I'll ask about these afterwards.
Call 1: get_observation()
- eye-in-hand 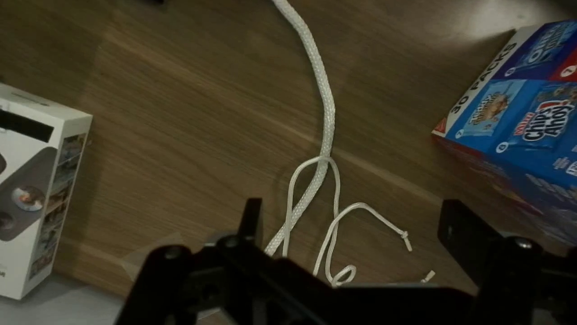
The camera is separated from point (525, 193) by 32.6 cm.
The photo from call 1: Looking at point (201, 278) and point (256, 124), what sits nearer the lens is point (201, 278).
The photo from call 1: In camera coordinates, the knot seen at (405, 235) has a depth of 45.3 cm.
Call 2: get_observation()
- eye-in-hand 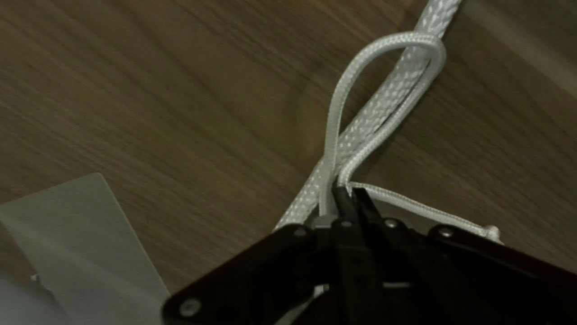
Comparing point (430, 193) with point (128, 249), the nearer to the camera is point (430, 193).
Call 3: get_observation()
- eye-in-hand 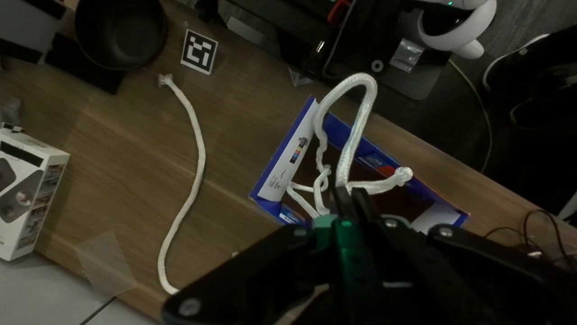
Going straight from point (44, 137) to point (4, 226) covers 19.1 cm.
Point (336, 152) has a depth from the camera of 64.7 cm.
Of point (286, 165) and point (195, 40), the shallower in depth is point (286, 165).
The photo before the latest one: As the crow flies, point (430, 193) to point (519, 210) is 5.1 cm.
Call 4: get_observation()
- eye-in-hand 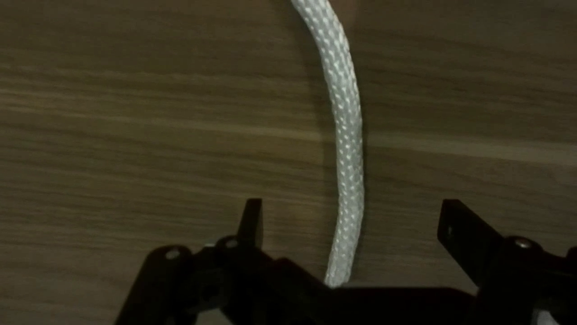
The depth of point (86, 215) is 17.7 cm.
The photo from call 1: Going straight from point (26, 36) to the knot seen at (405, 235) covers 52.8 cm.
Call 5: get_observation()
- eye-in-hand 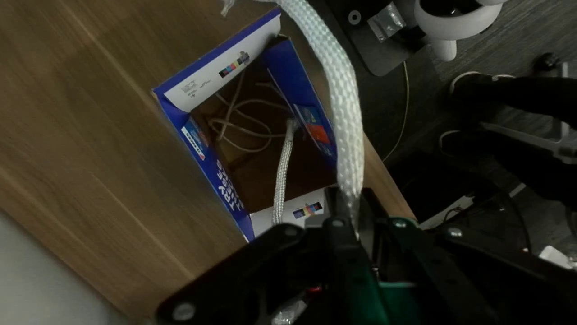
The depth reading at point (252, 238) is 43.5 cm.
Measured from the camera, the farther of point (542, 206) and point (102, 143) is point (542, 206).
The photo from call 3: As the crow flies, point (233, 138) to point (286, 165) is 23.9 cm.
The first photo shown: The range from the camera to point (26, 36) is 38.3 cm.
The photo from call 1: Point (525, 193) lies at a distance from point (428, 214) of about 14.2 cm.
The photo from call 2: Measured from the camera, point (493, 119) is 17.3 cm away.
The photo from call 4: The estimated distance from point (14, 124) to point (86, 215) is 5.5 cm.
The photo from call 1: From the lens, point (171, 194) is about 43.4 cm away.
